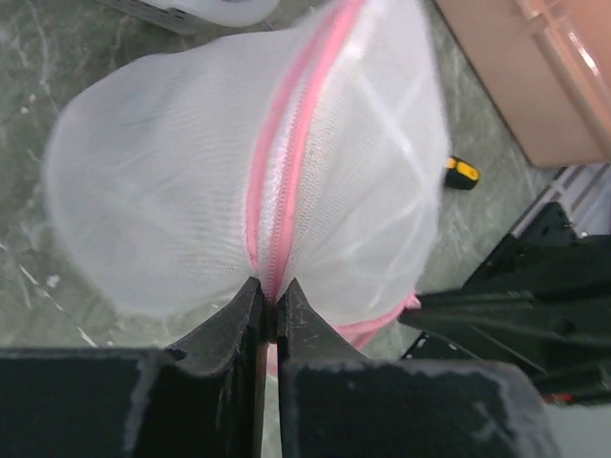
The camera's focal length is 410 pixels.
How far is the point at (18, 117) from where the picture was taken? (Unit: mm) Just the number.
279

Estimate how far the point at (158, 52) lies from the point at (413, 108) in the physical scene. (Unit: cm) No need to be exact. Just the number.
26

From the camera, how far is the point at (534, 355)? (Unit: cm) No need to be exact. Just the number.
22

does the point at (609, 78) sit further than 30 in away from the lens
no

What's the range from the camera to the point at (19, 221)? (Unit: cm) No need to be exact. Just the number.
28

